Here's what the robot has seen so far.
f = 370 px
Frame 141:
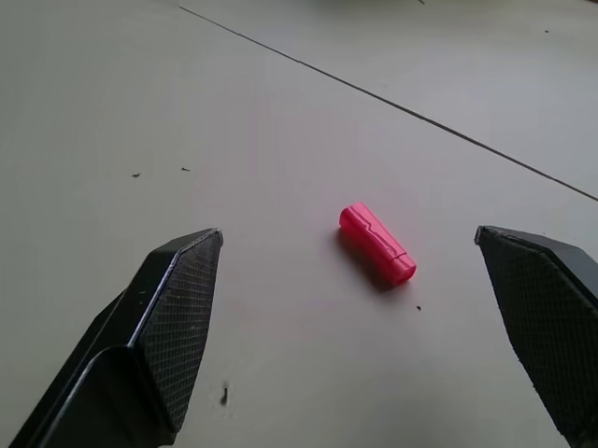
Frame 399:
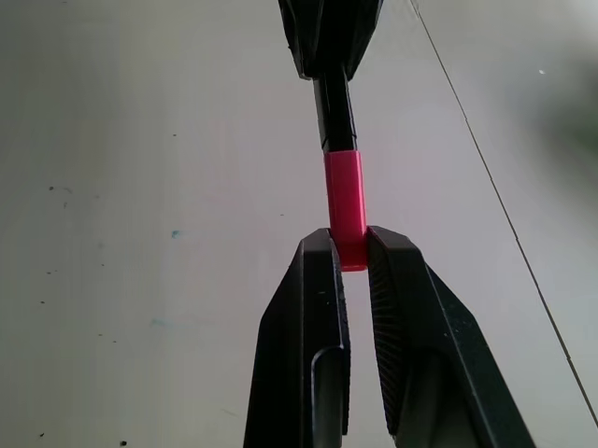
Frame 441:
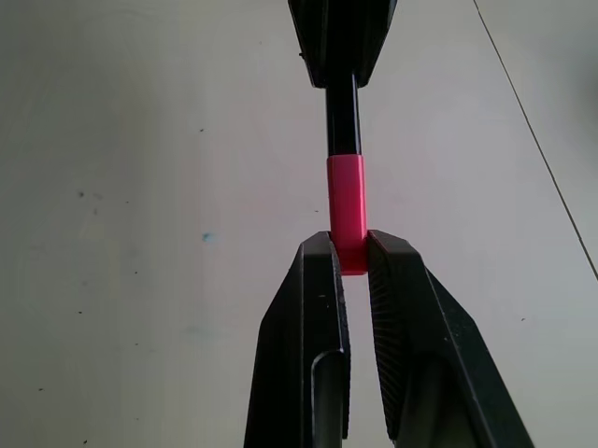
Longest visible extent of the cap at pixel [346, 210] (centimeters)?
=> 3
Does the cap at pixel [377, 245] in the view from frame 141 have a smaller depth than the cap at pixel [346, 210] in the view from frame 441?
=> no
